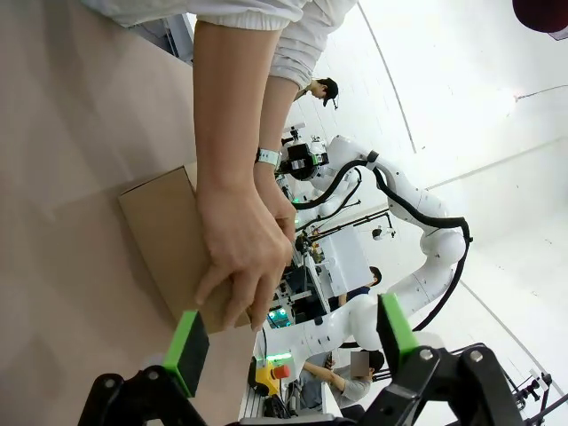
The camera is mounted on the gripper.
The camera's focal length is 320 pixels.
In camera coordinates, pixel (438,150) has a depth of 388 centimetres.
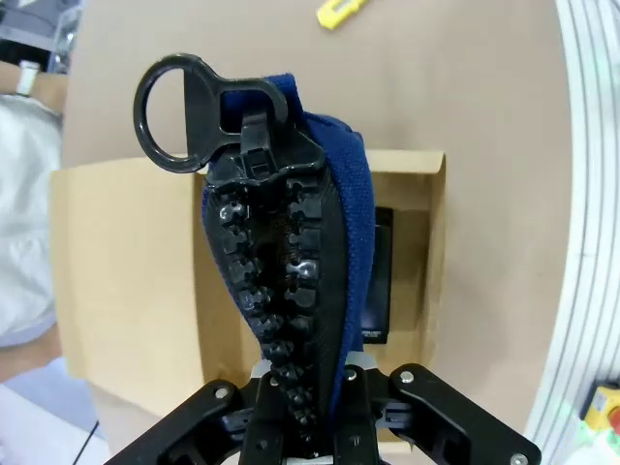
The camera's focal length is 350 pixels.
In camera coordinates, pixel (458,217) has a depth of 30 centimetres.
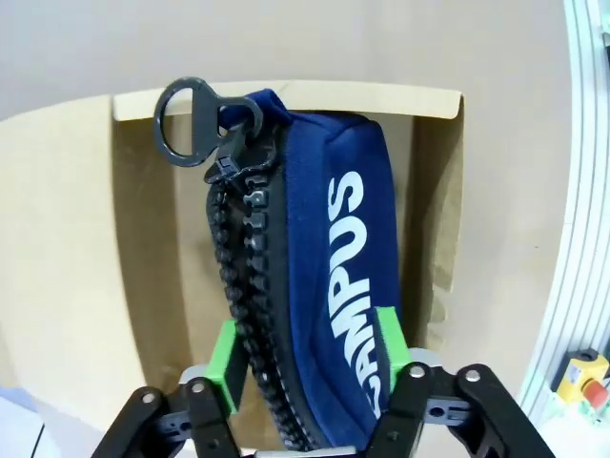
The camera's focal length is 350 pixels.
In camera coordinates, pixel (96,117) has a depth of 15 centimetres.
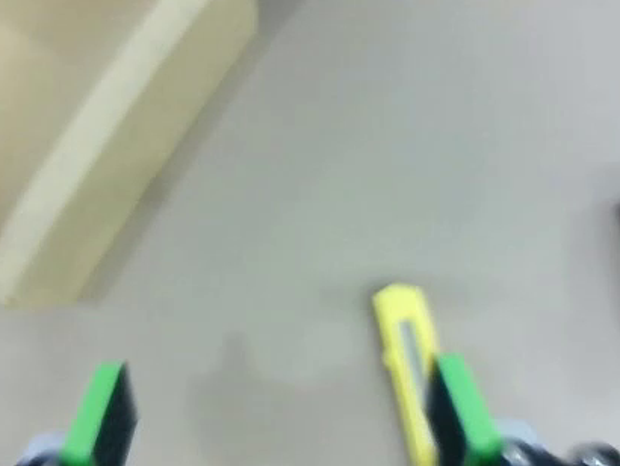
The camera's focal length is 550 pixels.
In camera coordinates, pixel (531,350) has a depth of 28 centimetres.
